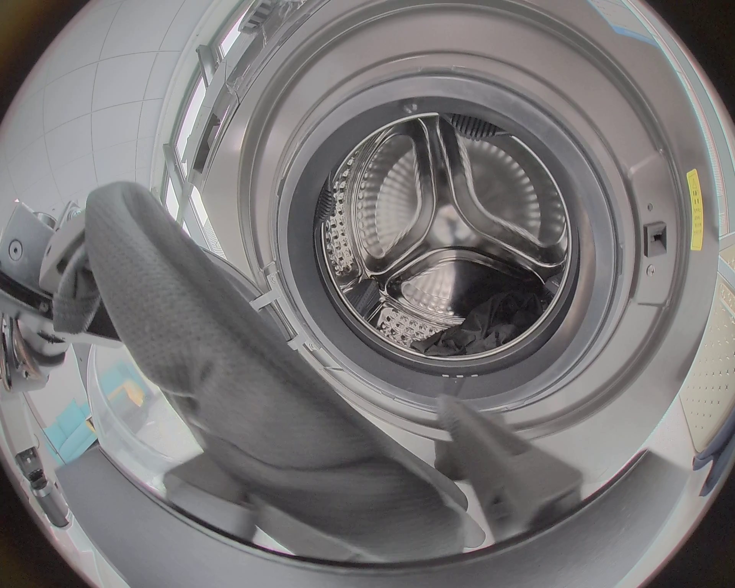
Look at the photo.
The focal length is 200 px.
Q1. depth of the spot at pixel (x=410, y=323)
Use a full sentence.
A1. From the lens, the spot at pixel (x=410, y=323) is about 49.5 cm away.

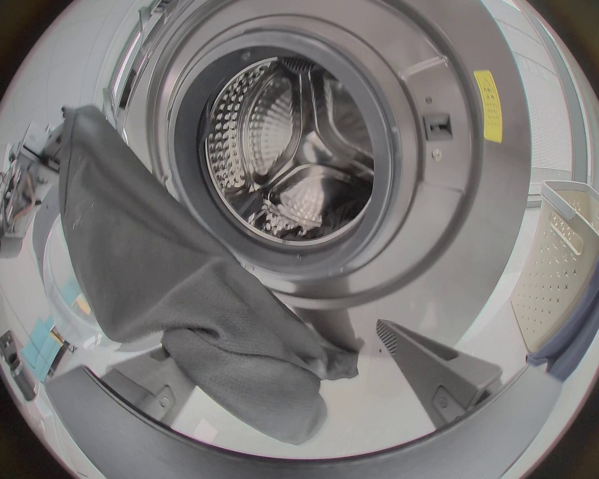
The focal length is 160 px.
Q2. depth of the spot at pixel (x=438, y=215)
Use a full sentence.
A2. From the lens, the spot at pixel (x=438, y=215) is about 11.6 cm away.

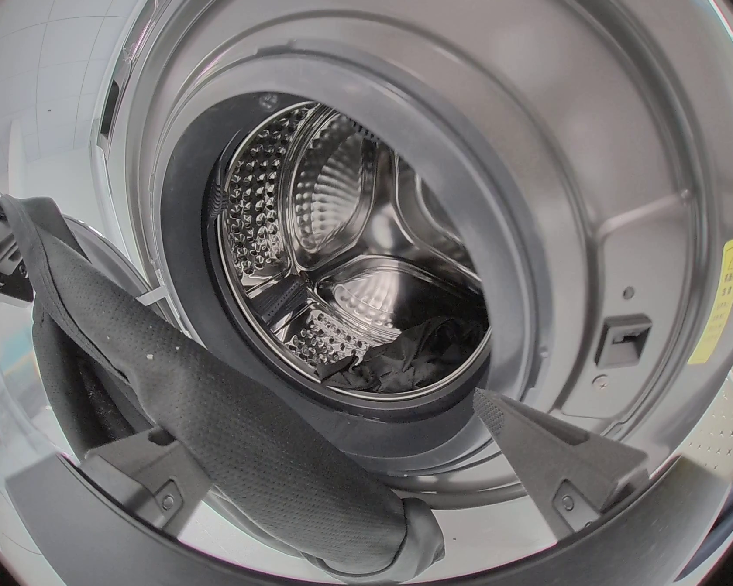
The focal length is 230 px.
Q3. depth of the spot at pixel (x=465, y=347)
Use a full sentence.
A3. From the lens, the spot at pixel (x=465, y=347) is about 32.4 cm away.

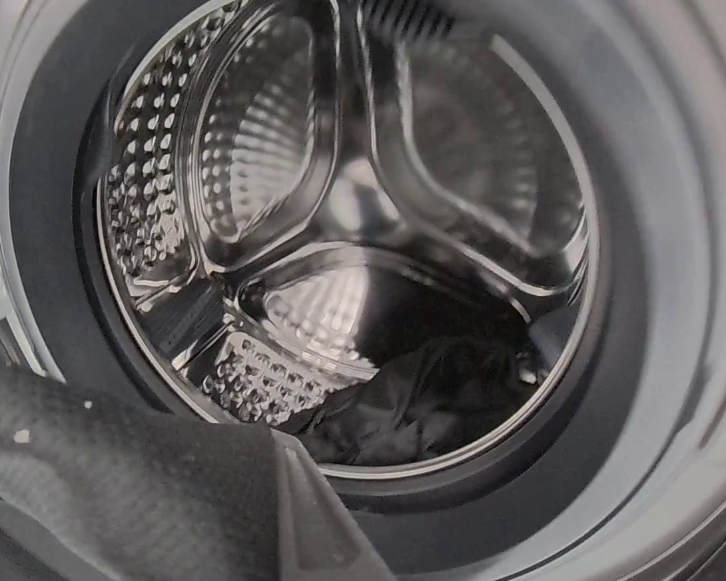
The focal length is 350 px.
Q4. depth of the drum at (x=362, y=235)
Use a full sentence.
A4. From the lens, the drum at (x=362, y=235) is about 37.7 cm away.

